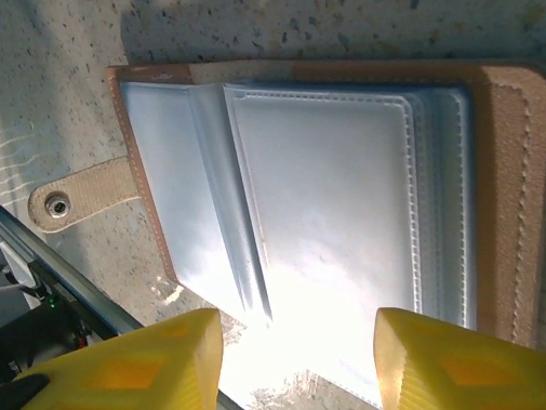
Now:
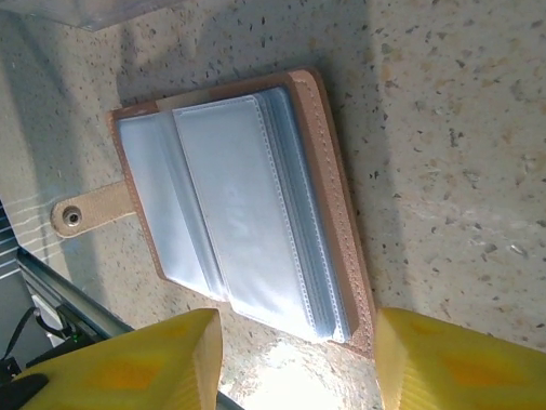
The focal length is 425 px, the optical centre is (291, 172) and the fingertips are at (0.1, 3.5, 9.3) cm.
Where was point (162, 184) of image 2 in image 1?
[189, 178]
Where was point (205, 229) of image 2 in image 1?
[255, 252]
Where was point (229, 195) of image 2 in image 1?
[312, 223]
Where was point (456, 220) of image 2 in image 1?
out of view
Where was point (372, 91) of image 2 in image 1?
out of view
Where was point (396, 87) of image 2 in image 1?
out of view
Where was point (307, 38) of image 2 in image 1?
[523, 5]
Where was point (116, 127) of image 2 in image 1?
[119, 90]
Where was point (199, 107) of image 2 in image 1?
[280, 94]
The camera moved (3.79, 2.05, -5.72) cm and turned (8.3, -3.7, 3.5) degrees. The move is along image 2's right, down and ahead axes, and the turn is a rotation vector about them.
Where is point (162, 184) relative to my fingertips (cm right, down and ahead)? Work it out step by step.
Match in image 1: (189, 178)
Lens distortion: small
Corrected for the turn = (189, 178) rotated by (-8.3, 3.7, -3.5) degrees = (219, 245)
Shift in y = 245 − 184 = 61 px
Pixels from centre = 245 − 172 = 73 px
Depth = (focal length × move down − pixels from centre × move ahead) ÷ shift = (425 × 2.05 − 73 × (-5.72)) ÷ 61 = (871.25 − (-417.56)) ÷ 61 = 1288.81 ÷ 61 = 21.1 cm
Right of the camera = (x − centre x) × depth ÷ focal length = (162 − 291) × 21.1 ÷ 425 = -6.4 cm
Down from the camera = (y − centre y) × depth ÷ focal length = (184 − 172) × 21.1 ÷ 425 = 0.6 cm
From the fingertips = (right, down, depth) − fingertips = (-6.4, 0.6, 21.1) − (0.1, 3.5, 9.3) = (-6.5, -2.9, 11.8) cm
Would the fingertips close on that exact spot? no
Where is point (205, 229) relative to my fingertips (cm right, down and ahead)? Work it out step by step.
Match in image 1: (255, 252)
Lens distortion: small
Corrected for the turn = (255, 252) rotated by (-8.3, 3.7, -3.5) degrees = (289, 319)
Shift in y = 319 − 229 = 90 px
Pixels from centre = 319 − 172 = 147 px
Depth = (focal length × move down − pixels from centre × move ahead) ÷ shift = (425 × 2.05 − 147 × (-5.72)) ÷ 90 = (871.25 − (-840.84)) ÷ 90 = 1712.09 ÷ 90 = 19.0 cm
Right of the camera = (x − centre x) × depth ÷ focal length = (205 − 291) × 19.0 ÷ 425 = -3.8 cm
Down from the camera = (y − centre y) × depth ÷ focal length = (229 − 172) × 19.0 ÷ 425 = 2.5 cm
From the fingertips = (right, down, depth) − fingertips = (-3.8, 2.5, 19.0) − (0.1, 3.5, 9.3) = (-3.9, -1.0, 9.7) cm
Would the fingertips close on that exact spot? no
